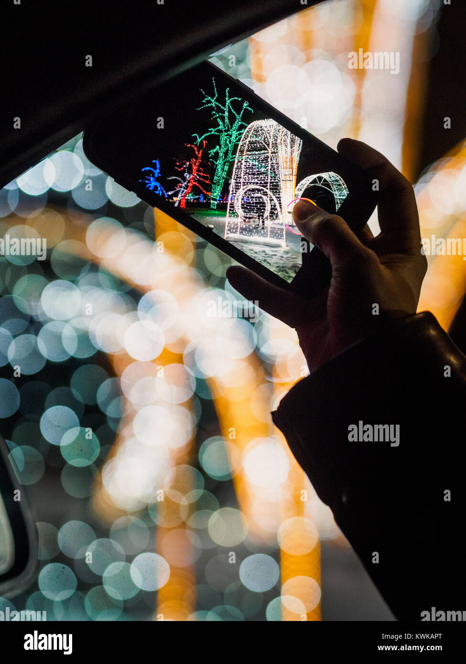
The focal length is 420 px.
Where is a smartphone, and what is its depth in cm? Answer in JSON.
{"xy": [231, 170], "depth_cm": 22.8}
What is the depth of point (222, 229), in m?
0.229
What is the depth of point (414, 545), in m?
0.169
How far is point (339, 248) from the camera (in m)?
0.207
